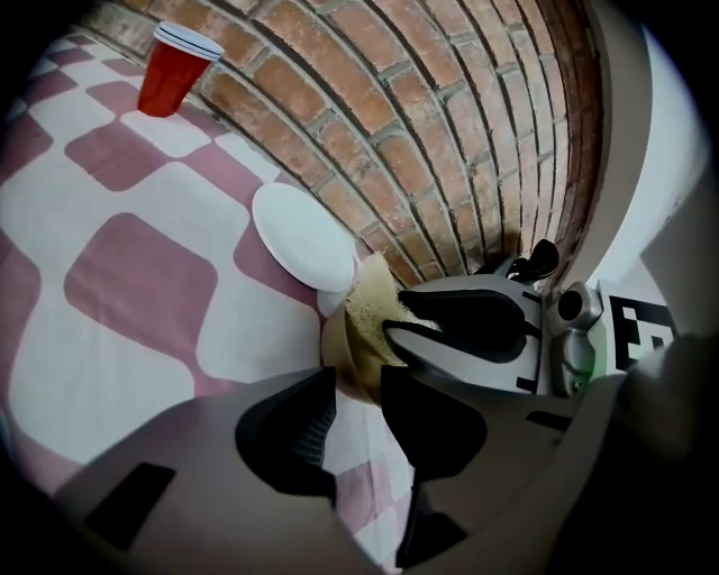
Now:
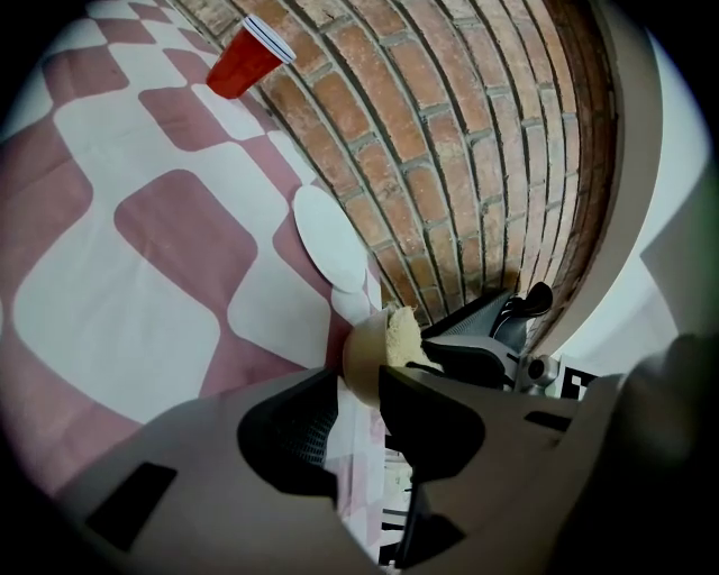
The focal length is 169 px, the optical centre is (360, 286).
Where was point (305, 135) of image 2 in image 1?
[257, 130]
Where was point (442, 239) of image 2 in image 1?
[432, 211]
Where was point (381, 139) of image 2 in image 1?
[341, 114]
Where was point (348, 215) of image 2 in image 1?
[324, 204]
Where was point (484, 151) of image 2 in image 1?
[461, 106]
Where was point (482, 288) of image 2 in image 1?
[483, 254]
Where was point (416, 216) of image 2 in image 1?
[398, 190]
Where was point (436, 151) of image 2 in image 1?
[406, 114]
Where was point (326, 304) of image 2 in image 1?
[312, 313]
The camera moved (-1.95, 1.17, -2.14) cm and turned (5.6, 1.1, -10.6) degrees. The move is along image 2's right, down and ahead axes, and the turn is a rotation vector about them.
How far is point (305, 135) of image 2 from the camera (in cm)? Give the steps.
Same point in image 1: (257, 130)
Lens distortion: too large to triangulate
Estimated depth ≈ 20.8 cm
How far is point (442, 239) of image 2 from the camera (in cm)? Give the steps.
Same point in image 1: (432, 211)
Lens distortion: too large to triangulate
Estimated depth ≈ 34.4 cm
